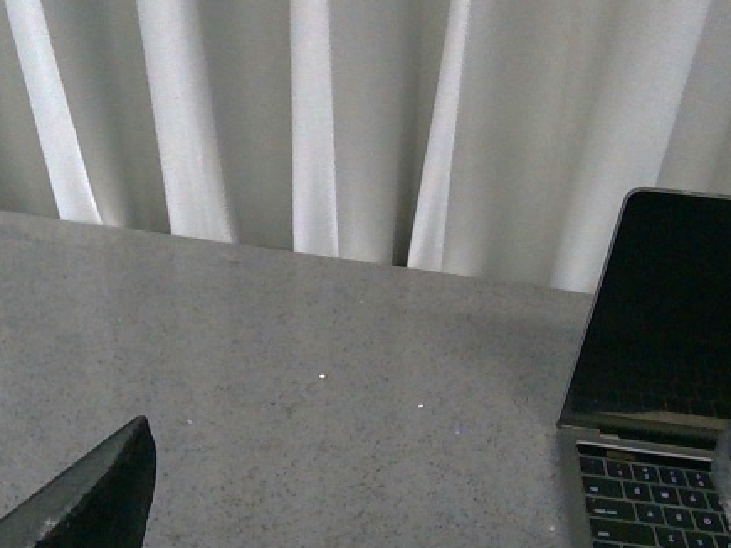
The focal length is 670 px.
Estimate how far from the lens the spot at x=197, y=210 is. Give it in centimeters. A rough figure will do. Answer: ~73 centimeters
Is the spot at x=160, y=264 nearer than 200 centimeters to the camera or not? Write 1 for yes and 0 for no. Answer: 1
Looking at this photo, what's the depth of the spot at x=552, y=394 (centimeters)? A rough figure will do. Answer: ~55 centimeters
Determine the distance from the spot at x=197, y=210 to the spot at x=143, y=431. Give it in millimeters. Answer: ~663 millimeters
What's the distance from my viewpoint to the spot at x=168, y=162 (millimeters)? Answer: ~710 millimeters
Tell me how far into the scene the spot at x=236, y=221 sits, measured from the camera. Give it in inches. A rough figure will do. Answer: ~29 inches
